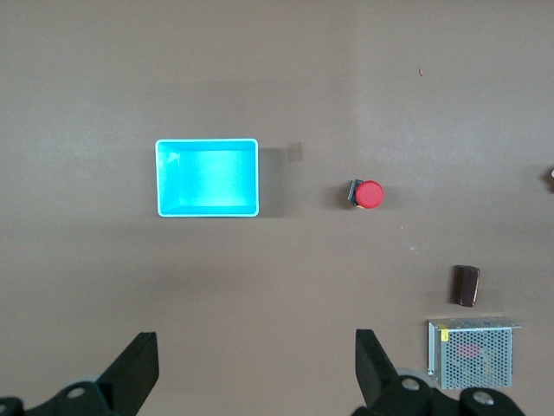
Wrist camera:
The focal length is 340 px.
Question: As viewed from the wrist camera, by how much is the red button above or below the gripper's line (centimeters)?
Answer: up: 5.9

Question: How far forward of the tool tip is the red button, along the tool axis (centimeters)? Number only.
Answer: 30.4

Question: How far sideways must you move the gripper to be aligned with the red button (centimeters)?
Answer: right: 13.4

